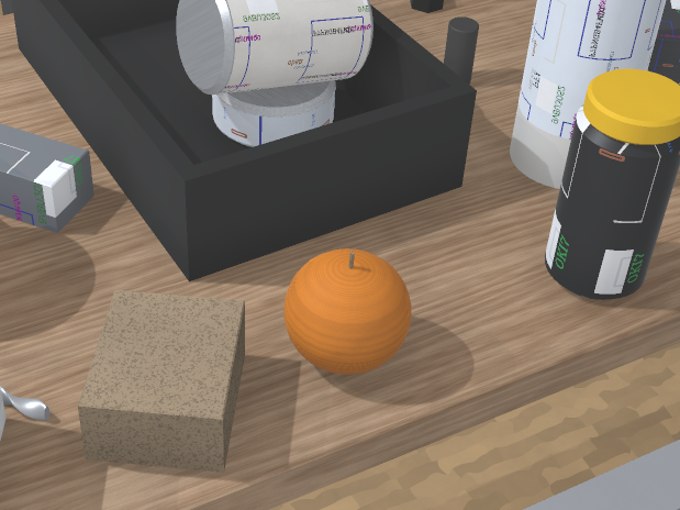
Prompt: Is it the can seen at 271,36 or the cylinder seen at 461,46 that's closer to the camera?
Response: The can.

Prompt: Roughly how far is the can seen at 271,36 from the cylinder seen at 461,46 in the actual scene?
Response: 18.4 cm.

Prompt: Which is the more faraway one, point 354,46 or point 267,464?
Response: Point 354,46.

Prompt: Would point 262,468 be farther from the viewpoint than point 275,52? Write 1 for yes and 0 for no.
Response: 0

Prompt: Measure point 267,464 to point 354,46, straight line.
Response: 29.2 cm.

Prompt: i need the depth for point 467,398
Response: 62.0 cm.

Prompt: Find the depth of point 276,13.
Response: 69.9 cm.

